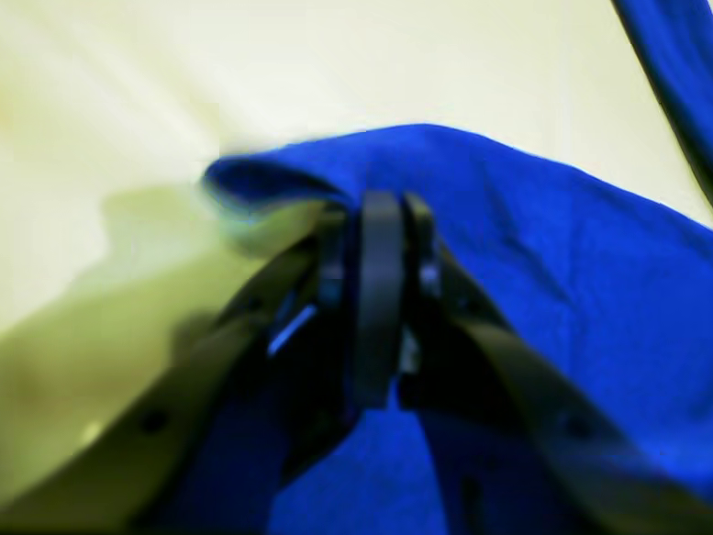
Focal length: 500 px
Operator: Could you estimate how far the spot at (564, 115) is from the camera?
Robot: It's 26.9 cm away.
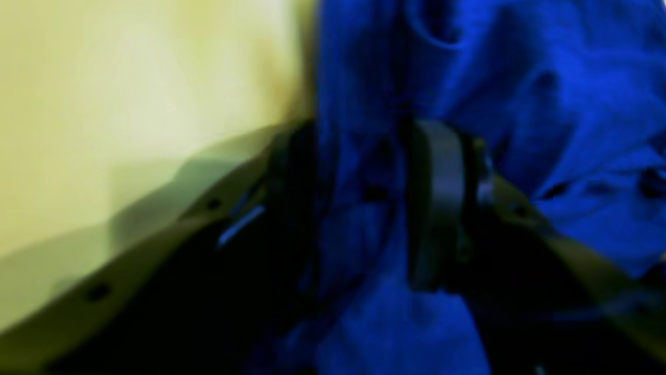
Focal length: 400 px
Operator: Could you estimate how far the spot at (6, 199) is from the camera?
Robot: It's 8.9 cm away.
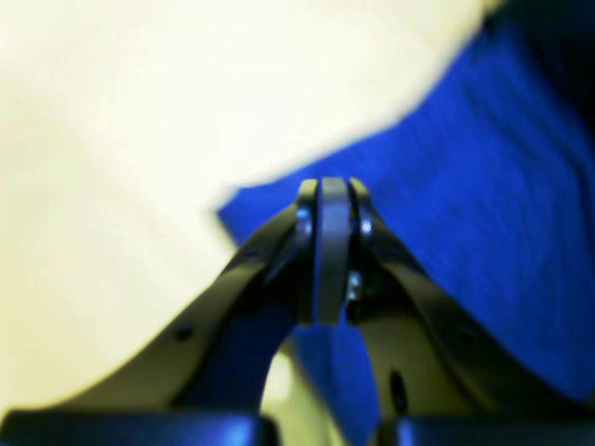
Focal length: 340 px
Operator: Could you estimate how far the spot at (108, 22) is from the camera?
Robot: It's 17.3 cm away.
